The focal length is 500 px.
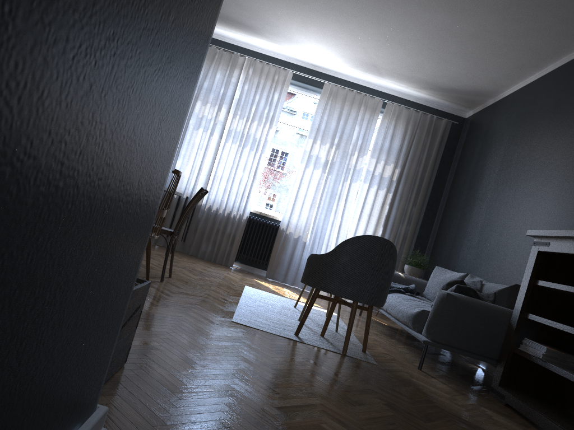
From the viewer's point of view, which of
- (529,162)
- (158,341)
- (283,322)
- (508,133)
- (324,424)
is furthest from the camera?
(508,133)

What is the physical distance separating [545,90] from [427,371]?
3121 mm

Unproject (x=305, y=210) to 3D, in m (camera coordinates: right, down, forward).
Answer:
(0.25, -0.16, 6.68)

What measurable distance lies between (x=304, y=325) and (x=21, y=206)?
3.43 m

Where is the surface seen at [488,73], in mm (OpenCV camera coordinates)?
(2228, -1653, 5495)

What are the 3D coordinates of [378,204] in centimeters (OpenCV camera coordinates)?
(124, -25, 672)

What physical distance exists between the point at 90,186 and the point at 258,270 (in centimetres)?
609

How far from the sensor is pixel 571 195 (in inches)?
154

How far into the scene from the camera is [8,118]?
51cm

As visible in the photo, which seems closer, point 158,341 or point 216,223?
point 158,341

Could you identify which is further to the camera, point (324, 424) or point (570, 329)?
point (570, 329)

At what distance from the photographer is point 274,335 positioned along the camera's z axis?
3.20 meters

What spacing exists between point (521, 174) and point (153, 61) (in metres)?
4.70

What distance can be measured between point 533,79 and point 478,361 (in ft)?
9.72

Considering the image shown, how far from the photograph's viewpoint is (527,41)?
459 cm

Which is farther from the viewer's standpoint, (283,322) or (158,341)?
(283,322)

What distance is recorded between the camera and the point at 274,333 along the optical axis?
3.25 m

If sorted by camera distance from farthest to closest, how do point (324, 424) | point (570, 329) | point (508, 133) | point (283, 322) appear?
1. point (508, 133)
2. point (283, 322)
3. point (570, 329)
4. point (324, 424)

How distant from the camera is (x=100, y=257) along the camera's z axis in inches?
37.0

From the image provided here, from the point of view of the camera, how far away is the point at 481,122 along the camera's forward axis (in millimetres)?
6340

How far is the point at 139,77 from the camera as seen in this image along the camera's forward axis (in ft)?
2.80

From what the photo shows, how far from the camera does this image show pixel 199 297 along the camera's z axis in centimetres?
374

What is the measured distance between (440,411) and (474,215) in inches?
139
